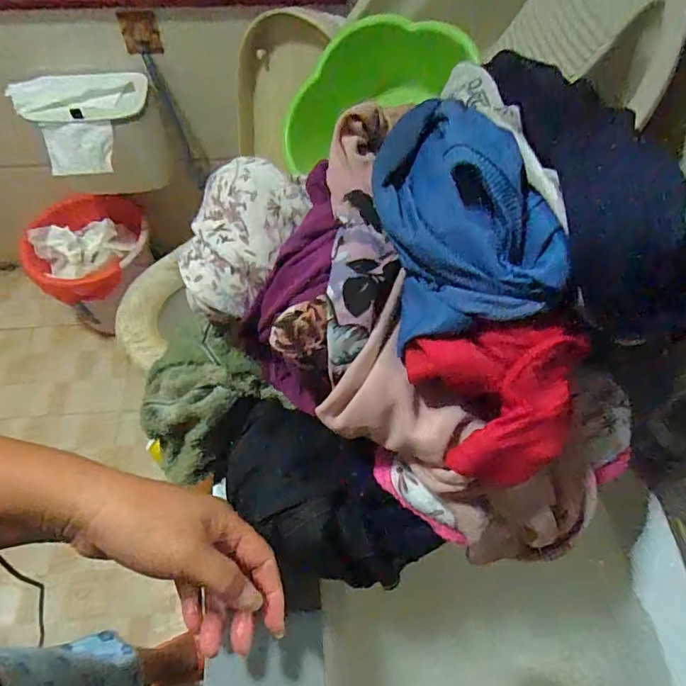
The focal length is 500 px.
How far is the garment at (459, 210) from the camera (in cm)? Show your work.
Endpoints: (456, 100), (456, 336)
True size ≈ 13.8 cm
Size in pixels = 336 − 100 = 236 px
Distance = focal length × true size ÷ size in pixels = 500 × 13.8 ÷ 236 = 29.2 cm
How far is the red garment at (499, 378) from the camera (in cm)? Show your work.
Endpoints: (404, 351), (587, 351)
True size ≈ 10.1 cm
Size in pixels = 587 − 404 = 183 px
Distance = focal length × true size ÷ size in pixels = 500 × 10.1 ÷ 183 = 27.6 cm
